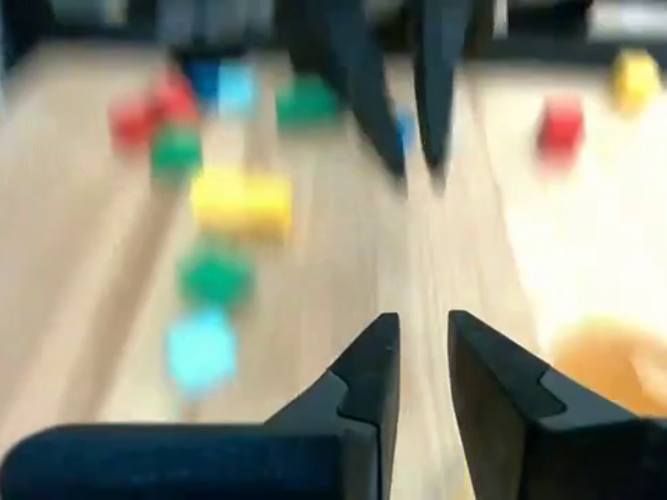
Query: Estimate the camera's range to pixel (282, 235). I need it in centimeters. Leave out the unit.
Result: 31.2
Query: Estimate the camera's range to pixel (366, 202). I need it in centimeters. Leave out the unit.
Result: 33.3
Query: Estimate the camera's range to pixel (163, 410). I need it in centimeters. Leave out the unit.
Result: 23.5
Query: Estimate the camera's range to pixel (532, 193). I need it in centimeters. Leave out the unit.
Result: 33.8
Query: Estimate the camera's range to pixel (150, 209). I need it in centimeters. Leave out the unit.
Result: 33.1
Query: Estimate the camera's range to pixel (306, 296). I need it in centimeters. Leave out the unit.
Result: 27.9
